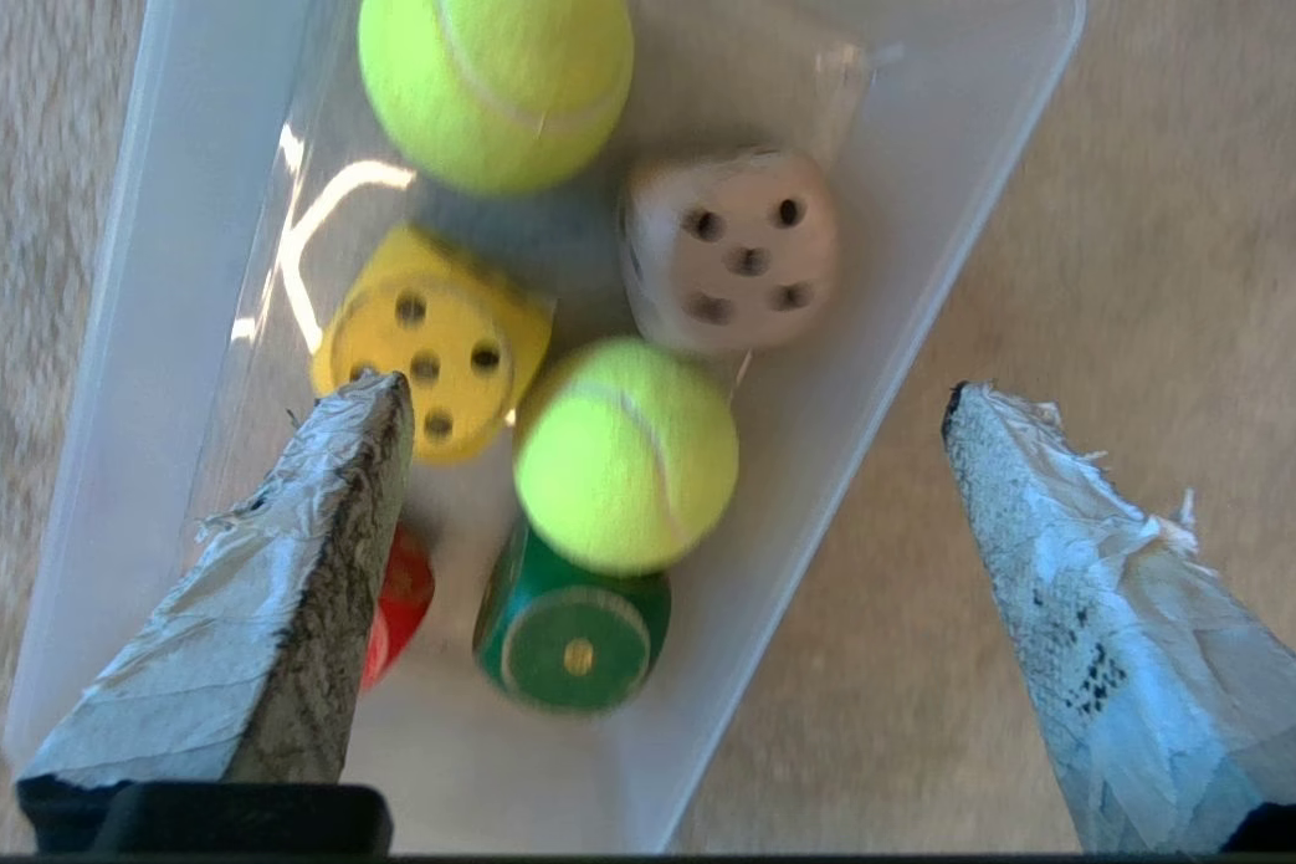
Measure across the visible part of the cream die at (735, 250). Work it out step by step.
Physical span ≈ 5.9 cm
Opposite edges: (624, 261), (838, 241)
Span in pixels = √((838 − 624)² + (261 − 241)²) = 215 px
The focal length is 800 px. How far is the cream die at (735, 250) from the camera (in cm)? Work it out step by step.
Depth = focal length × physical span / span in pixels = 800 × 5.9 / 215 = 22.0 cm
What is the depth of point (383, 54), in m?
0.180
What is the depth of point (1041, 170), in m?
0.262
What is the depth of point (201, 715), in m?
0.073
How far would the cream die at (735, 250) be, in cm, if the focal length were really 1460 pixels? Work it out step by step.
Depth = focal length × physical span / span in pixels = 1460 × 5.9 / 215 = 40.1 cm
